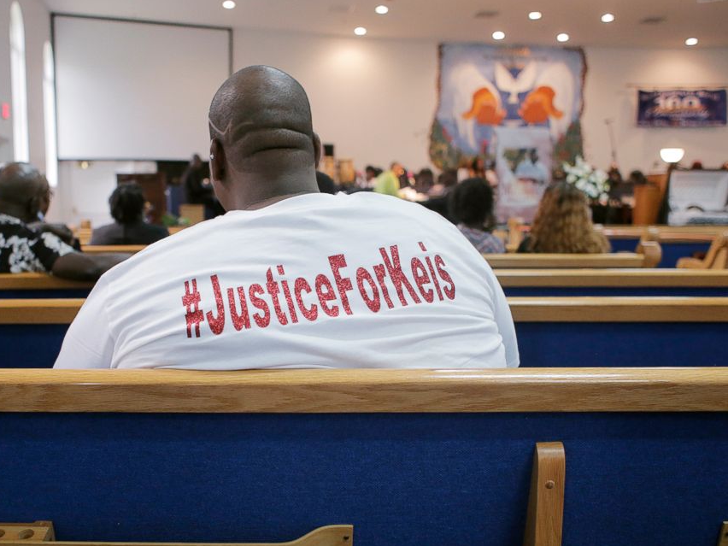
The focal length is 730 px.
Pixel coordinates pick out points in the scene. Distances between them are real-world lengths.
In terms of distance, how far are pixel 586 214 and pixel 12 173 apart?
2281mm

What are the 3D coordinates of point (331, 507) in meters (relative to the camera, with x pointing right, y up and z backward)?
(-0.04, -0.27, -0.83)

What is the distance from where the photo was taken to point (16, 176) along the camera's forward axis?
245cm

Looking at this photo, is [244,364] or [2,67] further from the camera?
[2,67]

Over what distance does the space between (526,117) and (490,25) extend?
204cm

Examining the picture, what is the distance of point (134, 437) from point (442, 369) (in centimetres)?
35

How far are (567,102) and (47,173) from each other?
8.55 meters

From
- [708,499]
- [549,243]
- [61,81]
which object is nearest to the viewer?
[708,499]

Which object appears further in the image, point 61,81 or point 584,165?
point 61,81

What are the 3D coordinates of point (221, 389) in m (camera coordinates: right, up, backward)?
(-0.15, -0.13, -0.79)

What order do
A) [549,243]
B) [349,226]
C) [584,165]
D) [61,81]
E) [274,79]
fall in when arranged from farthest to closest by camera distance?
[61,81], [584,165], [549,243], [274,79], [349,226]

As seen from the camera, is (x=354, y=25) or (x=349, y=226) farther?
(x=354, y=25)

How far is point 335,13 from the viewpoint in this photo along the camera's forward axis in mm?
10553

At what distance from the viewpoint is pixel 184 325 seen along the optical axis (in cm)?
93

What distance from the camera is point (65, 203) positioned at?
11.1 m

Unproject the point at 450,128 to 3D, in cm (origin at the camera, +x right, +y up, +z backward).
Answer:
(150, 250, -1257)

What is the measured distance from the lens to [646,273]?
6.89 feet

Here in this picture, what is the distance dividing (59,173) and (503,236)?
7815 millimetres

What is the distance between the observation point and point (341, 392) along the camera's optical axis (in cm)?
78

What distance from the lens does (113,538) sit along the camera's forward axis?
2.75ft

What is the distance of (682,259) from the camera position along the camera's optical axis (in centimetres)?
422

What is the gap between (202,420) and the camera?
81cm
